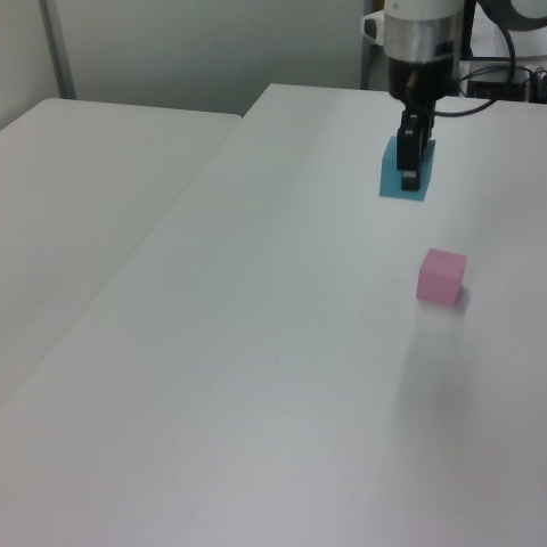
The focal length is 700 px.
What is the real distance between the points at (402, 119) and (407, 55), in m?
0.096
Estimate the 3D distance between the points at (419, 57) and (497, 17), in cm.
11.1
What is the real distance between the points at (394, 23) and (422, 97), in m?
0.095
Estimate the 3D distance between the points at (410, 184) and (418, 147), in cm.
7.2
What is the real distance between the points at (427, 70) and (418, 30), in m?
0.052
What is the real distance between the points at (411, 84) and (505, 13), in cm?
15.5
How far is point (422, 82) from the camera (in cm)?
81.5
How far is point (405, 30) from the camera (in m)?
0.778
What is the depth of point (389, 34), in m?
0.801
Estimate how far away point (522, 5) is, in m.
0.664
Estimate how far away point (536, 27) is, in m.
0.694
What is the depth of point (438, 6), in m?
0.755
